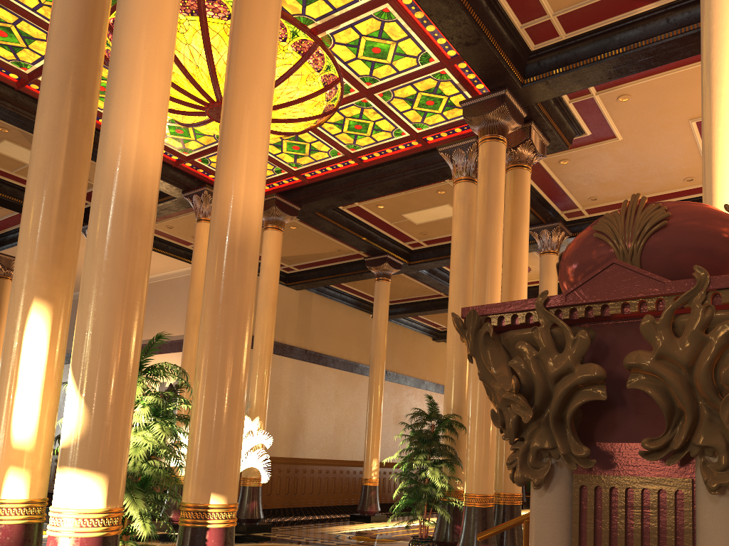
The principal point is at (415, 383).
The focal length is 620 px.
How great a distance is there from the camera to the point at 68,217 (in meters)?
4.04

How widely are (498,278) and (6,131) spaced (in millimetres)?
8267

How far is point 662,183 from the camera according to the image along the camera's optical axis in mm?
10622

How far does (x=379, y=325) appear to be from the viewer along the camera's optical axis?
13802mm

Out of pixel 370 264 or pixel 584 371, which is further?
pixel 370 264

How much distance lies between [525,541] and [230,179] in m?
3.52

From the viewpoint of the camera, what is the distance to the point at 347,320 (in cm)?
1883

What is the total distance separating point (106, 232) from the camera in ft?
11.3

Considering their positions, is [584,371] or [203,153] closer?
[584,371]

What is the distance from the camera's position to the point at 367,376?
64.4ft

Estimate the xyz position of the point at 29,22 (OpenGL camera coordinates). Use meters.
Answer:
(-4.54, 4.22, -7.23)

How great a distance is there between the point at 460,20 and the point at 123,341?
518 cm

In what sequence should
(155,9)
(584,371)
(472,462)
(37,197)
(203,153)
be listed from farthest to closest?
1. (203,153)
2. (472,462)
3. (37,197)
4. (155,9)
5. (584,371)

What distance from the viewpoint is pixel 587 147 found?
9507 millimetres

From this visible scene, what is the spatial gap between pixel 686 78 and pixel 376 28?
12.9 ft

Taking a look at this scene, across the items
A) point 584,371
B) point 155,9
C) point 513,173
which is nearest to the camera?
point 584,371

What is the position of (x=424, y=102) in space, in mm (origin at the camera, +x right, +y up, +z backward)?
(103, 3863, -8516)

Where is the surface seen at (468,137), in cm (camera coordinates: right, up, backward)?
(74, 350, -882)

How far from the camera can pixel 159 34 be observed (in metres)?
3.70

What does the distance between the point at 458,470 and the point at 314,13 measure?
581 cm

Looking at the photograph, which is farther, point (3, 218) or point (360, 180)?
point (3, 218)

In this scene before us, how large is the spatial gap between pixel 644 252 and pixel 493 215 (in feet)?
23.3

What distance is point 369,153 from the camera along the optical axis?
984 cm
